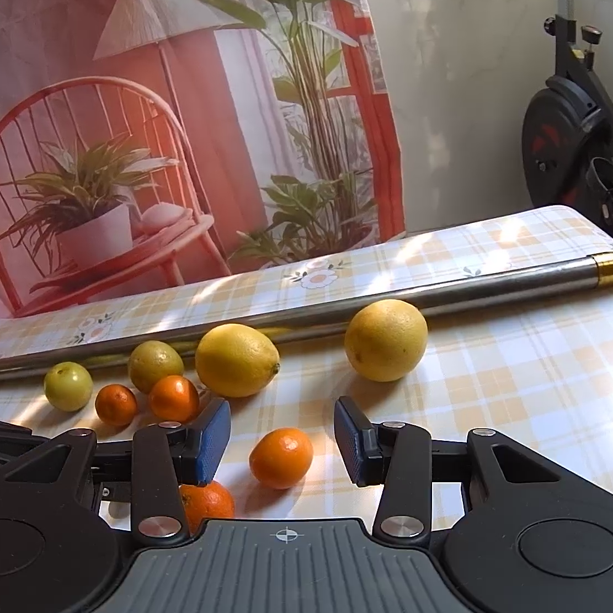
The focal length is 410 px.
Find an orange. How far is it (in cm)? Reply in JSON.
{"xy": [280, 460], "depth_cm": 22.3}
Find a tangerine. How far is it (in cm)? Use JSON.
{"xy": [115, 400], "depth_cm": 30.4}
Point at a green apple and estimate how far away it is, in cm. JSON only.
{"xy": [66, 383], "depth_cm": 32.8}
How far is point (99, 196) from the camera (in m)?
0.648
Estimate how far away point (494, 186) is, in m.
1.266
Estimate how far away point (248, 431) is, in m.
0.283
